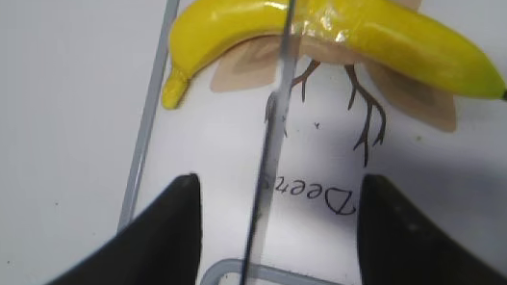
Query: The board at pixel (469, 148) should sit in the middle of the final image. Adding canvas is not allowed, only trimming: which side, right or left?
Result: left
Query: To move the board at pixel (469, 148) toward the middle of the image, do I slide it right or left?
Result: left
